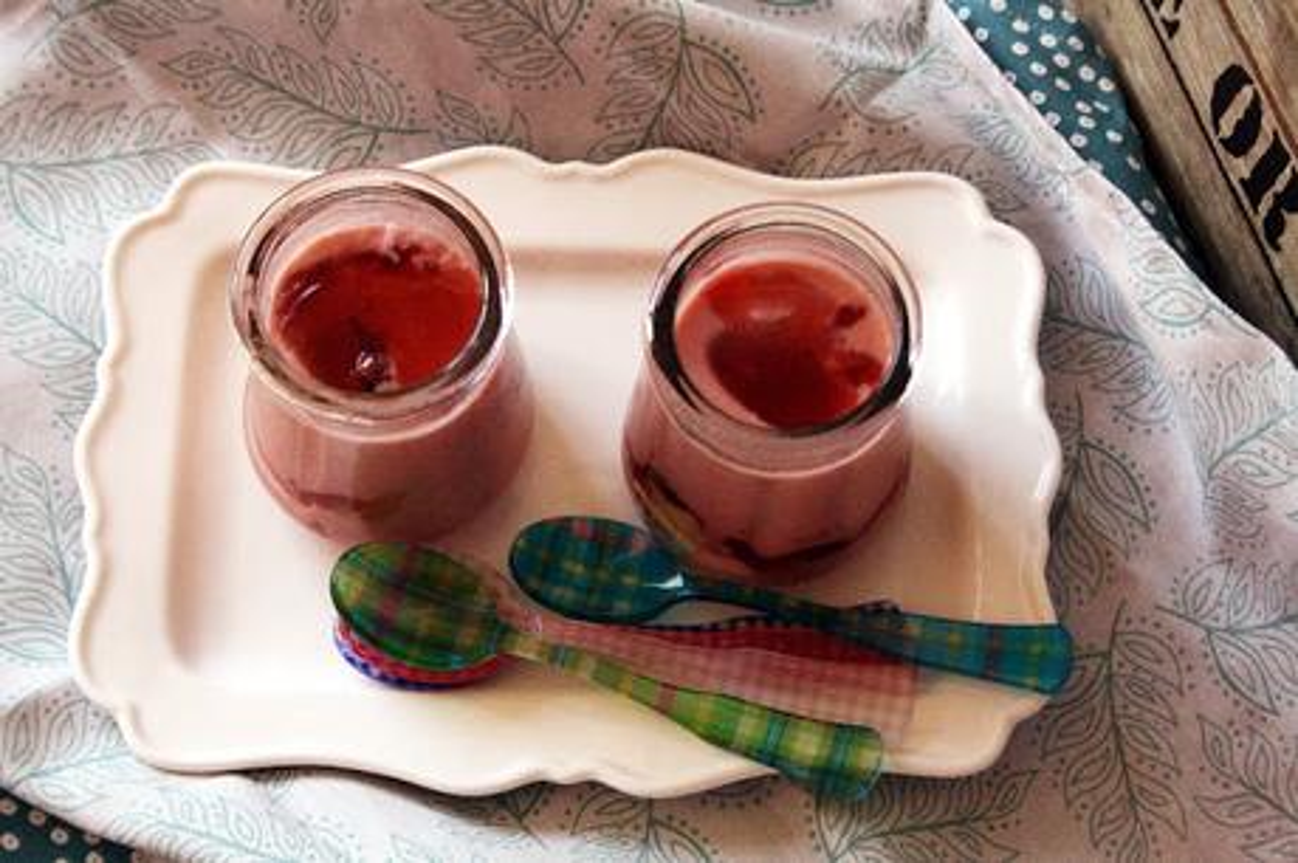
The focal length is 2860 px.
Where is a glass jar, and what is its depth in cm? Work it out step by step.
Pixel: (763, 441)
Edge pixels: (735, 576), (808, 207)
Size in the image = √((808 - 735)² + (576 - 207)²) = 376 px
Real size ≈ 9.1 cm
Depth = focal length × real size / size in the image = 2860 × 9.1 / 376 = 69.2 cm
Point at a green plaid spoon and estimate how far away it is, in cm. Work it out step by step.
Pixel: (658, 585)
Edge pixels: (512, 551), (1070, 664)
Size in the image = √((1070 - 512)² + (664 - 551)²) = 569 px
Real size ≈ 14.1 cm
Depth = focal length × real size / size in the image = 2860 × 14.1 / 569 = 70.9 cm
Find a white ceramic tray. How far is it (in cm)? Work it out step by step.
Pixel: (579, 303)
Edge pixels: (88, 548), (1045, 413)
Size in the image = √((1045 - 88)² + (548 - 413)²) = 966 px
Real size ≈ 24.6 cm
Depth = focal length × real size / size in the image = 2860 × 24.6 / 966 = 72.8 cm
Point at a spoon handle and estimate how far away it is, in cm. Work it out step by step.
Pixel: (735, 723)
Edge pixels: (503, 641), (876, 774)
Size in the image = √((876 - 503)² + (774 - 641)²) = 396 px
Real size ≈ 9.6 cm
Depth = focal length × real size / size in the image = 2860 × 9.6 / 396 = 69.3 cm
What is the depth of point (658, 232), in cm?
75.5
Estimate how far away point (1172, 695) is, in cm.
71.9
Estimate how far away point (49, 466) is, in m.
0.740
